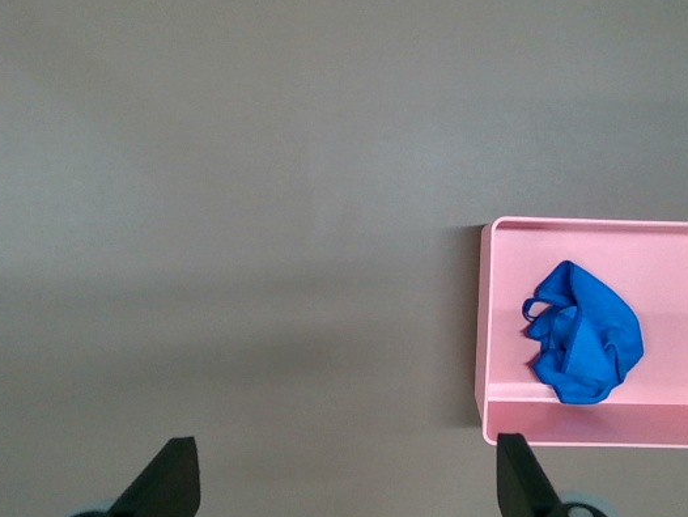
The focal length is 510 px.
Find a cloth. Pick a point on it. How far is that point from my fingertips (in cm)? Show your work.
Where the fingertips would meet: pixel (347, 444), depth ≈ 16.4 cm
Cloth: pixel (589, 335), depth ≈ 57.5 cm
Forward = object depth - fingertip depth = 57.5 - 16.4 = 41.1 cm
Right of the fingertips ≈ 24.8 cm
Down from the fingertips ≈ 2.7 cm
Straight-line distance = √(forward² + right² + down²) = √(41.1² + 24.8² + 2.7²) = 48.1 cm
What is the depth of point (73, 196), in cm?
61.5
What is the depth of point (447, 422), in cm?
64.0
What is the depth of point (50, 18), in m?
0.594
